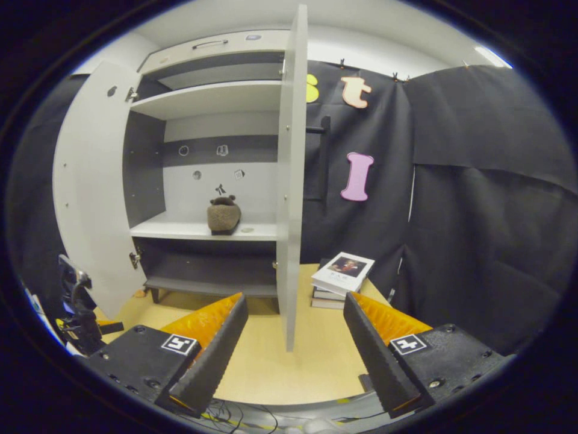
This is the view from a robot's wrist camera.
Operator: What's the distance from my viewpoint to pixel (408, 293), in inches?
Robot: About 38 inches
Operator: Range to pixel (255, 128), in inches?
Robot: About 26 inches
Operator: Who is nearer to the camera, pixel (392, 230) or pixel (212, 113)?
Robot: Pixel (212, 113)
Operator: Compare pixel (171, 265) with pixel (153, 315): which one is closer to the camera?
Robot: Pixel (153, 315)
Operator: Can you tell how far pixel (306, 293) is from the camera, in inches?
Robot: About 27 inches
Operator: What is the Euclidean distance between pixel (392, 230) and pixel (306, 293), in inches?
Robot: About 28 inches
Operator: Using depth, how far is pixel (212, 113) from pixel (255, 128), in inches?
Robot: About 8 inches
